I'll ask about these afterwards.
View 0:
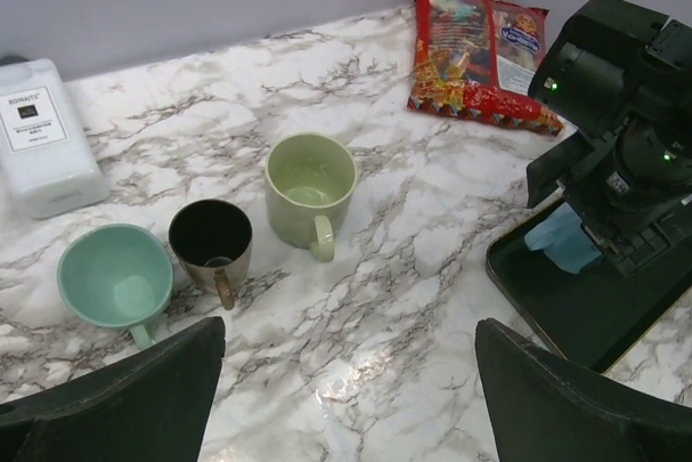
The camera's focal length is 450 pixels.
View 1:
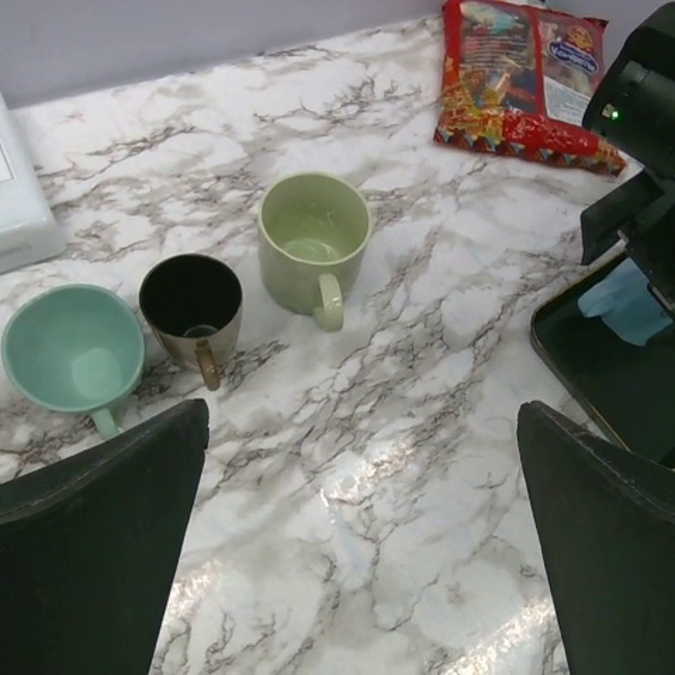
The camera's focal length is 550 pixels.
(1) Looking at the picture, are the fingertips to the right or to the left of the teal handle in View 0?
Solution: right
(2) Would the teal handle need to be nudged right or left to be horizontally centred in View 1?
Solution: right
